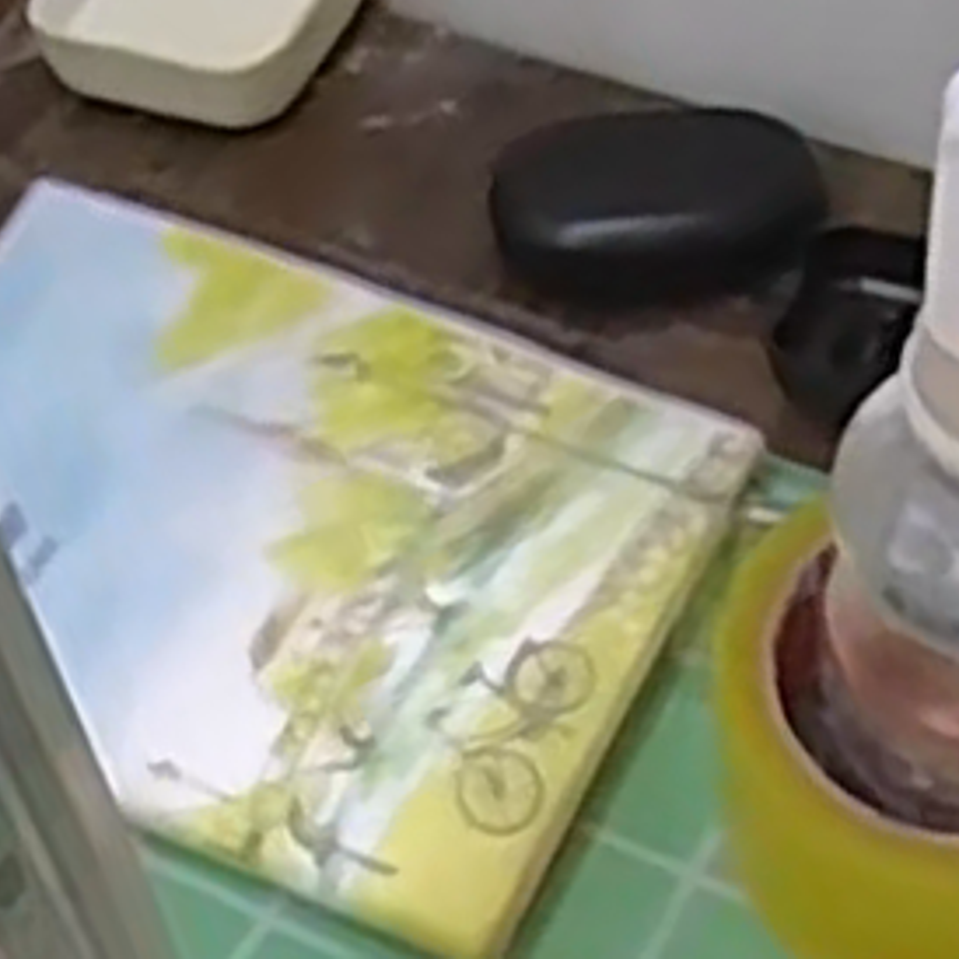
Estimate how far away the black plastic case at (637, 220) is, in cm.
57.3
